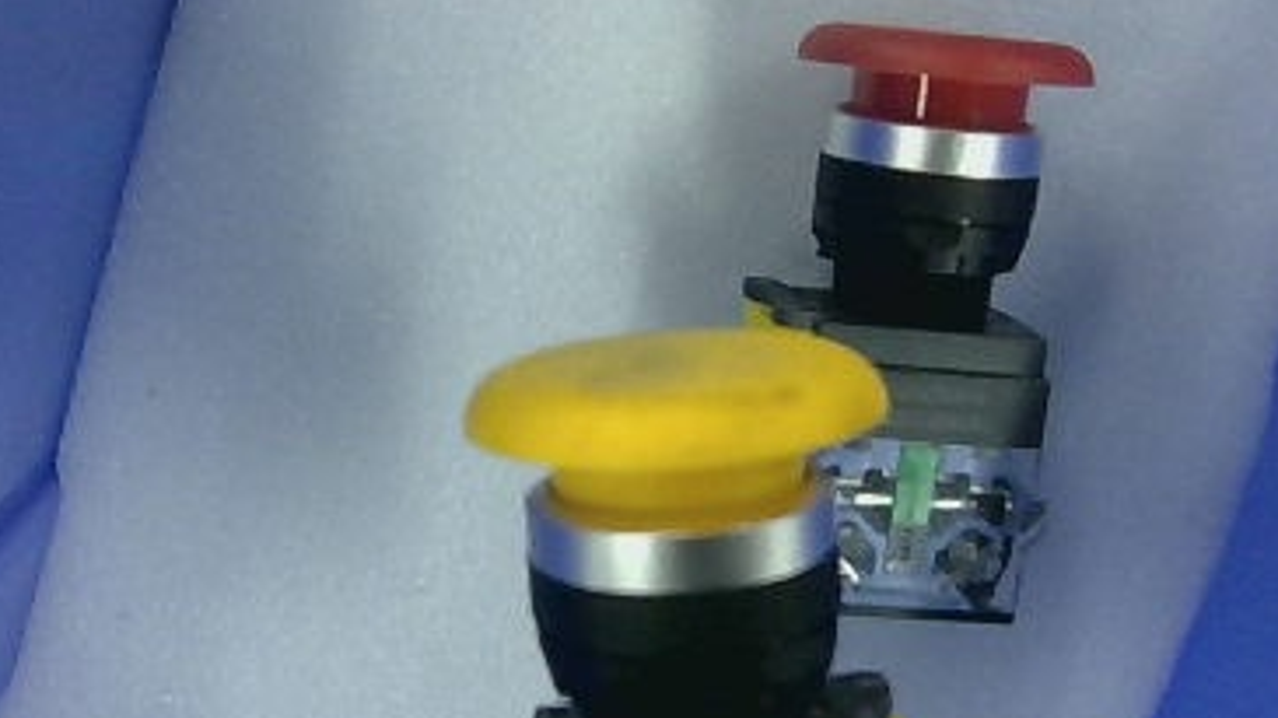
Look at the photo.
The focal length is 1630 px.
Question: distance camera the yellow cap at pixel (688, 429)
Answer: 15.0 cm or so.

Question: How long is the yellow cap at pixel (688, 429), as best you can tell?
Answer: Approximately 3.9 cm.

